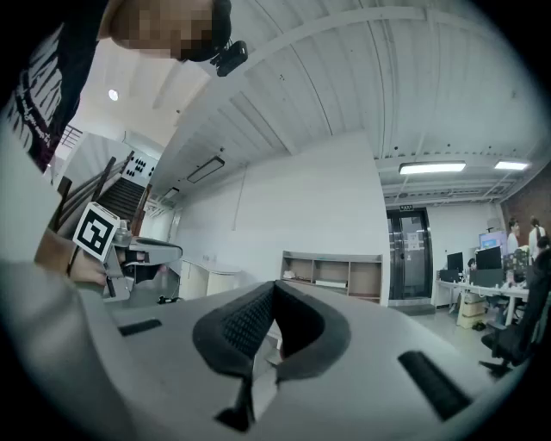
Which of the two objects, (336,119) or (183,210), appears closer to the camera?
(336,119)

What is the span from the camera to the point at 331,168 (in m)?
1.375

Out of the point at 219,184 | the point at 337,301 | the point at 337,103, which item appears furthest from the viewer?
the point at 219,184

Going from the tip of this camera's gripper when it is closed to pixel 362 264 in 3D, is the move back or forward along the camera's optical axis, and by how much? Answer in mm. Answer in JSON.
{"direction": "forward", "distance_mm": 854}

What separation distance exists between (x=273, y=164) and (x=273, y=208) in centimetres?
73.4

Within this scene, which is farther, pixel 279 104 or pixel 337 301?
pixel 279 104

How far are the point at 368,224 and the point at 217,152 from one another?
95.77 inches

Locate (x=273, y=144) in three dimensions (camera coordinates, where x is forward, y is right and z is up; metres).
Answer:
(1.835, -0.034, 1.139)

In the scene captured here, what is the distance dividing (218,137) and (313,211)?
70.10 inches

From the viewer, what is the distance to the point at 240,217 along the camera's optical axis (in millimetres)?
1943

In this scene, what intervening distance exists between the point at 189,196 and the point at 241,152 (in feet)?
8.394

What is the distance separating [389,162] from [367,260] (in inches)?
71.07

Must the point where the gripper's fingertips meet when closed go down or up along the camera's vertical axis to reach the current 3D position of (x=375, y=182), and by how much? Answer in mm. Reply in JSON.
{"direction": "up", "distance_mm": 413}

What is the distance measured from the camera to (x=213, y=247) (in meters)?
2.109

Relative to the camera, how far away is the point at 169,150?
1.646 meters

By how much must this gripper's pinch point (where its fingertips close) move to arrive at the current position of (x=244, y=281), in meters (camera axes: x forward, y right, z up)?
(1.445, -0.385, -0.748)

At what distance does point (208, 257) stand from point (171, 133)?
2015mm

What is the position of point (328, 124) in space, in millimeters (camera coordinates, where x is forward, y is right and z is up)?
(1376, 670, 1196)

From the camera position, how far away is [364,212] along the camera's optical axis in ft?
3.512

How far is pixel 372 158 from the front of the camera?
114.2cm

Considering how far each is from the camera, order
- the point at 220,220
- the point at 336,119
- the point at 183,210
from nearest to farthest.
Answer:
the point at 336,119, the point at 220,220, the point at 183,210

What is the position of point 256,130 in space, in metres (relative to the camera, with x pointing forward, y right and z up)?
(1.609, -0.259, 1.232)

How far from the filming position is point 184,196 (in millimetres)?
3872

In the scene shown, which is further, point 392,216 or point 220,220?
point 392,216

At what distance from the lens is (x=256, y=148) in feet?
6.371

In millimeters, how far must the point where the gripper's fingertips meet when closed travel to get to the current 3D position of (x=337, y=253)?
1177

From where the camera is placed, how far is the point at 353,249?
1.039 meters
